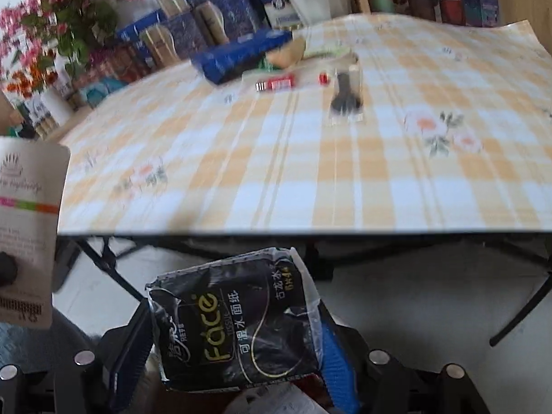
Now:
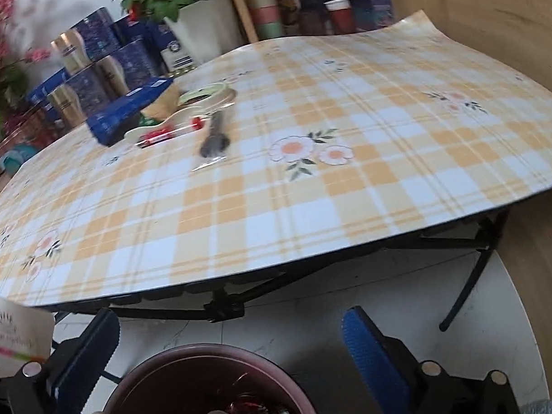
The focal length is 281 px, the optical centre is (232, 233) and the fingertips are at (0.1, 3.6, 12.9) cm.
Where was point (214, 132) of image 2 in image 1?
[345, 90]
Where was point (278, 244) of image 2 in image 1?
[423, 212]
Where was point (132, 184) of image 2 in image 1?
[255, 124]
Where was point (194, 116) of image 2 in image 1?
[320, 71]
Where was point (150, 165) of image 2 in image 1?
[275, 109]
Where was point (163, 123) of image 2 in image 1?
[285, 71]
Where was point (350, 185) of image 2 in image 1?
[482, 173]
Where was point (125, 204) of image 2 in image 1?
[249, 142]
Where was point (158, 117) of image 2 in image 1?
[280, 64]
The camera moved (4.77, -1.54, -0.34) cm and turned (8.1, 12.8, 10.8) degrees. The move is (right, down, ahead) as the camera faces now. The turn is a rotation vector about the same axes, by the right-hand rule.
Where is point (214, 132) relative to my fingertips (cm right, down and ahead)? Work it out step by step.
Same point in image 1: (345, 90)
Lens distortion: too large to triangulate
Depth by eye ≈ 27.6 cm
Right of the camera ≈ -1.8 cm
Down from the camera ≈ -10.4 cm
From the fingertips = (right, down, depth) - fingertips = (-1.8, -10.4, 27.6) - (0.1, 3.6, 12.9) = (-1.9, -14.0, 14.7) cm
Between the fingers? no
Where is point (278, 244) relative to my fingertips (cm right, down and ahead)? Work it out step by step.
Same point in image 1: (423, 212)
Lens distortion: too large to triangulate
Depth by eye ≈ 15.5 cm
Right of the camera = (x - centre x) * depth / focal length = (278 - 232) * 15.5 / 281 = 2.5 cm
Down from the camera = (y - centre y) * depth / focal length = (244 - 233) * 15.5 / 281 = 0.6 cm
From the fingertips = (right, down, depth) - fingertips = (2.5, 0.6, 15.5) - (0.1, 3.6, 12.9) = (2.4, -3.0, 2.6) cm
Between the fingers? no
